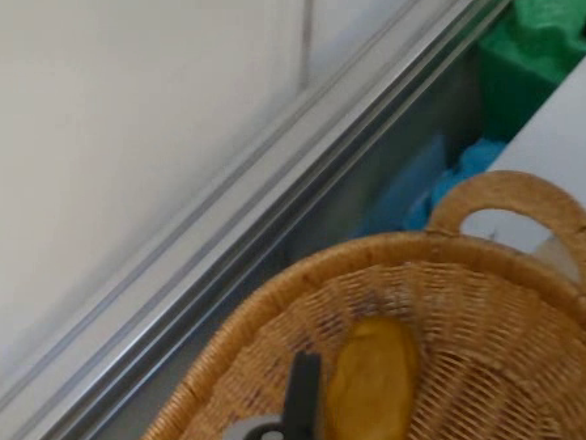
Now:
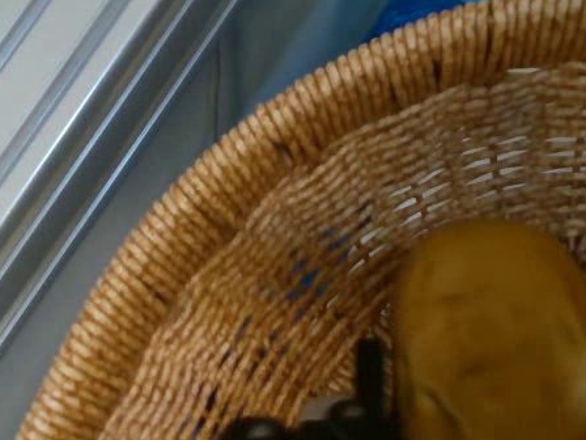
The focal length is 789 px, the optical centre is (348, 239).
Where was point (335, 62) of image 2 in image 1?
[331, 248]
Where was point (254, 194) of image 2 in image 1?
[292, 295]
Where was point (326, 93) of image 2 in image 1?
[325, 258]
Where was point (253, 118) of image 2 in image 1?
[297, 263]
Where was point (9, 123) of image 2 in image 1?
[172, 271]
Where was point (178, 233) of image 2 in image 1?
[261, 305]
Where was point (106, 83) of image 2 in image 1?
[225, 257]
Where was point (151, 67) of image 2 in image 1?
[247, 253]
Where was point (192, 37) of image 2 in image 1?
[271, 241]
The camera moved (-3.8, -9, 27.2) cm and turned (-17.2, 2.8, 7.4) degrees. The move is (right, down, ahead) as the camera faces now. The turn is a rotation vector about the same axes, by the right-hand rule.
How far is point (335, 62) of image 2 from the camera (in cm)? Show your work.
Match in image 1: (331, 248)
Lens distortion: small
With the camera's turn undone = (331, 248) rotated by (17.2, -2.8, -7.4) degrees = (276, 10)
Shift in x = 276 - 335 = -59 px
Pixels from centre = 276 - 348 = -72 px
Depth = (focal length * move right - pixels from centre * move ahead) / shift = (789 * (-3.8) - (-72) * 27.2) / (-59) = (-2998.2 - (-1958.4)) / (-59) = -1039.8 / (-59) = 17.6 cm
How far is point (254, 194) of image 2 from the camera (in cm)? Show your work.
Match in image 1: (292, 295)
Lens distortion: small
With the camera's turn undone = (292, 295) rotated by (17.2, -2.8, -7.4) degrees = (243, 65)
Shift in y = 65 - 194 = -129 px
Pixels from centre = 65 - 239 = -174 px
Depth = (focal length * move down - pixels from centre * move ahead) / shift = (789 * (-9) - (-174) * 27.2) / (-129) = (-7101 - (-4732.8)) / (-129) = -2368.2 / (-129) = 18.4 cm
